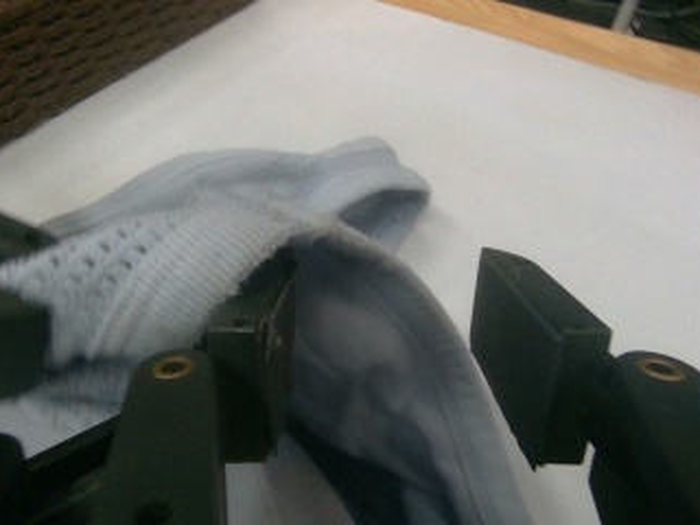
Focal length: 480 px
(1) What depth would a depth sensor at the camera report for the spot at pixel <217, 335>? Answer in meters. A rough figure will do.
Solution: The spot at pixel <217, 335> sits about 0.07 m away.
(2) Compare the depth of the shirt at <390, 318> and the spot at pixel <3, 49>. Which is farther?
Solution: The spot at pixel <3, 49> sits farther back.
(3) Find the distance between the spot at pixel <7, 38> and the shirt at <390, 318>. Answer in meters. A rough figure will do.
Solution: Roughly 0.30 m in a straight line.
